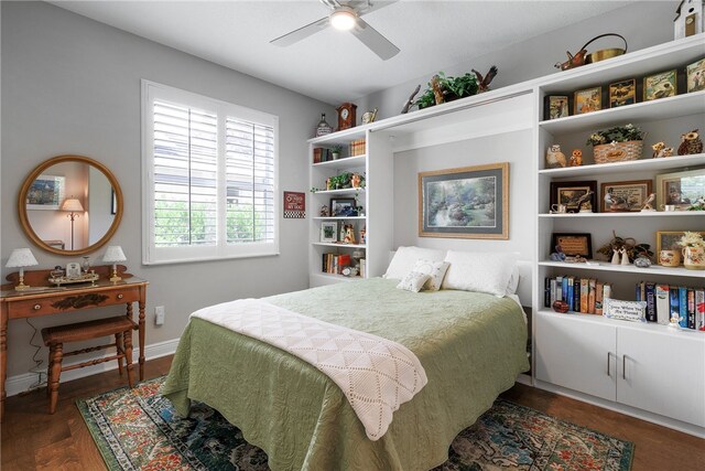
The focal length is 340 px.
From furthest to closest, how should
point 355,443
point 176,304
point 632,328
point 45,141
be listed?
point 176,304, point 45,141, point 632,328, point 355,443

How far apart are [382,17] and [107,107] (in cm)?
233

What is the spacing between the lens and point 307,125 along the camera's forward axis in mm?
4297

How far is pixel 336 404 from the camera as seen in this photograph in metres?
1.30

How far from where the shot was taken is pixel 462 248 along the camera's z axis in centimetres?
343

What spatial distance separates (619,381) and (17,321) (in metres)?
4.15

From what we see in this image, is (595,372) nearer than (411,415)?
No

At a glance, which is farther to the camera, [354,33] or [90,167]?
[90,167]

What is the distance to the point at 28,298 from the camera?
2174mm

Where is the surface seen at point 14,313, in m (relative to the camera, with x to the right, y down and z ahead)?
(-2.10, 0.49, 2.14)

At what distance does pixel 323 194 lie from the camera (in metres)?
4.45

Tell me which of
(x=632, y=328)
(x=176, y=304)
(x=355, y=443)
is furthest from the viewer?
(x=176, y=304)

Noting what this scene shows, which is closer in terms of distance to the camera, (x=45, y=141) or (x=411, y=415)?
(x=411, y=415)

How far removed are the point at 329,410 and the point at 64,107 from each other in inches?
118

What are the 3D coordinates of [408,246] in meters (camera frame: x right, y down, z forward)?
(0.62, 0.12, 3.82)

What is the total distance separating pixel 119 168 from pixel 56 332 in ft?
4.40

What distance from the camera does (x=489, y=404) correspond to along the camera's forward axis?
1995 millimetres

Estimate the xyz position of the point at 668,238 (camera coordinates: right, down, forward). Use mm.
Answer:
(2109, 22, 2299)

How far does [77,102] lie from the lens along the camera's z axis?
2.68 metres

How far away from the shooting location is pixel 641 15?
2.44 meters

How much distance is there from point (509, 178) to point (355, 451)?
104 inches

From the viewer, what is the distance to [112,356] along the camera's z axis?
2568mm

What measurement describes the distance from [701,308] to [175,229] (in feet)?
12.9
